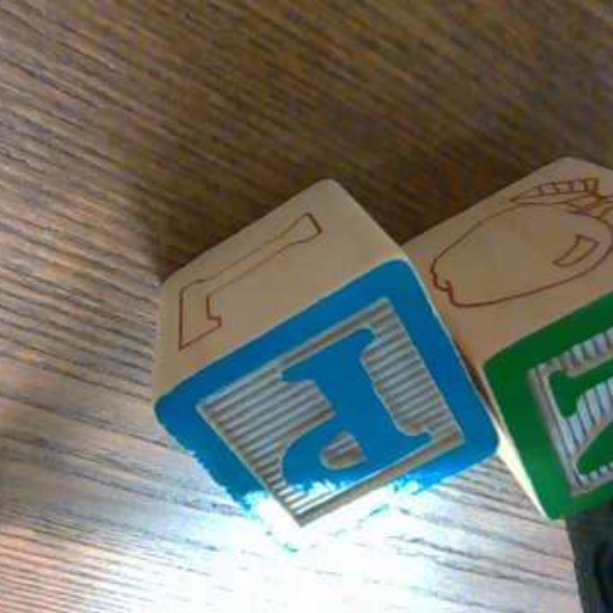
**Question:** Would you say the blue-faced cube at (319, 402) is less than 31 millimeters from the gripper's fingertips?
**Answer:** no

